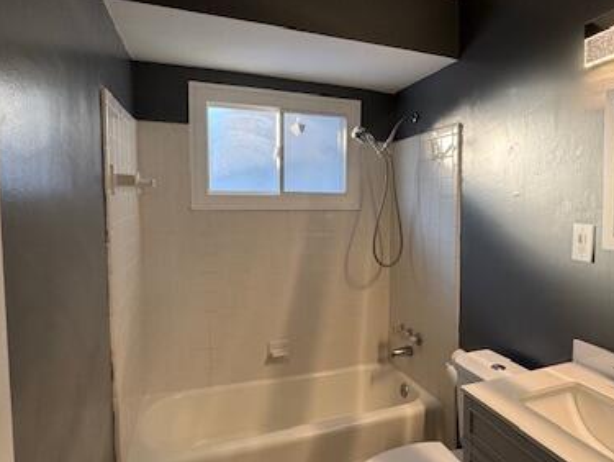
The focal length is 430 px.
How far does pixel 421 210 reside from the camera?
8.18 feet

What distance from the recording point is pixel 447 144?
7.13ft

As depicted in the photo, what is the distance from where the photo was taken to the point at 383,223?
2917 millimetres

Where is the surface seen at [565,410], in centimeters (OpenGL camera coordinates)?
(82, -57, -122)

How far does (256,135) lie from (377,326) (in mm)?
1529

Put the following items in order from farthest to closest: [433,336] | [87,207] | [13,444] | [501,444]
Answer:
[433,336] → [87,207] → [501,444] → [13,444]

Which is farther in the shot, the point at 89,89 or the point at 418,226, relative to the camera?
the point at 418,226

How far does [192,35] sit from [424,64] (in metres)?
1.15

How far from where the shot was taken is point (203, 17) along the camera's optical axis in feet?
6.04

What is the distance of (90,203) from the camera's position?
155cm

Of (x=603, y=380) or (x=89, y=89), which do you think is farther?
(x=89, y=89)

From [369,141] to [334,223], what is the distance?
1.95ft

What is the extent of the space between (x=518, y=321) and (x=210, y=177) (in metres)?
1.94

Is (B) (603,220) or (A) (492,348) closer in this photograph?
(B) (603,220)

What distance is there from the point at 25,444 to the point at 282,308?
2.00 meters

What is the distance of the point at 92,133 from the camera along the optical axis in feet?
5.21

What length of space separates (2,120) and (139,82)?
199cm

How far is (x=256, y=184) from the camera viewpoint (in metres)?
2.84

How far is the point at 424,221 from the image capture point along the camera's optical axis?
8.08 feet

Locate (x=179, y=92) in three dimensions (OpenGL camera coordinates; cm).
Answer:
(-70, 80, -265)

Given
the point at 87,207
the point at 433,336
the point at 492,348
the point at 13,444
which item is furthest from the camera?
the point at 433,336

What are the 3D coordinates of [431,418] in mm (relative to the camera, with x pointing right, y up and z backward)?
(696, -1027, -2238)

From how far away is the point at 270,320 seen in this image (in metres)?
2.84
